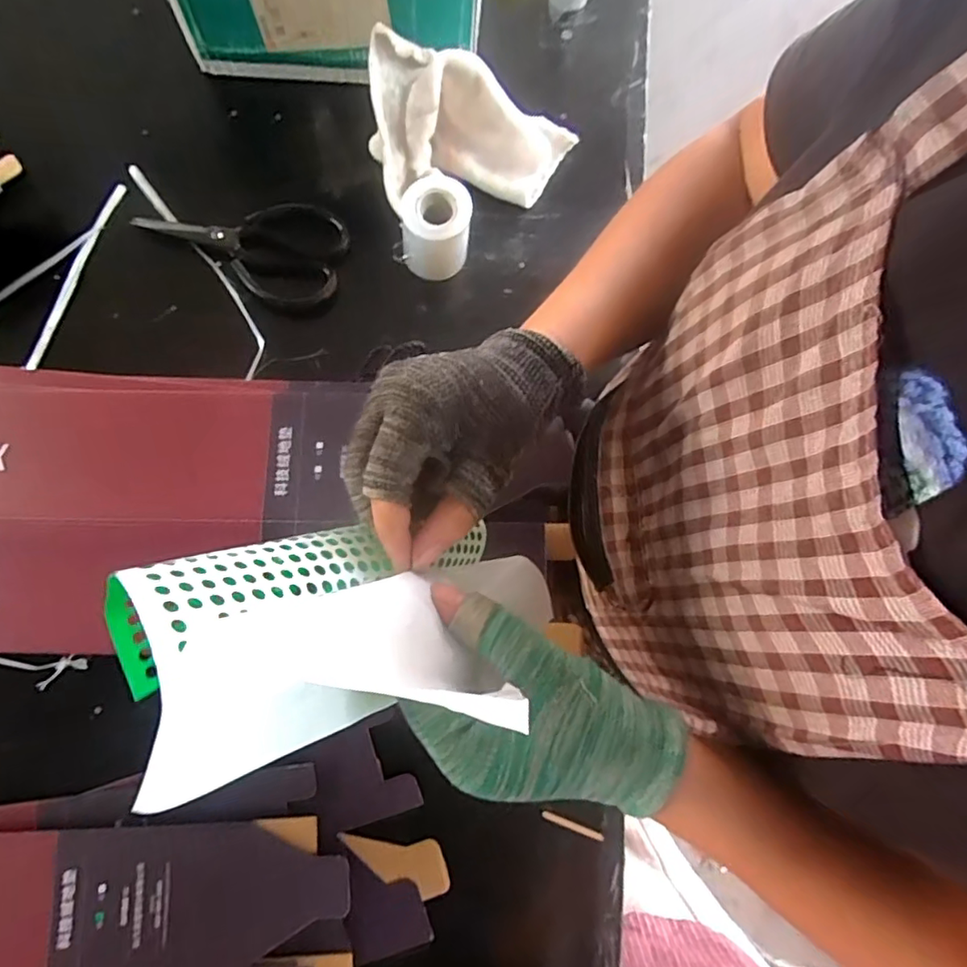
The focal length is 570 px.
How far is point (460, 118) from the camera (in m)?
0.499
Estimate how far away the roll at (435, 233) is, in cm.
54.2
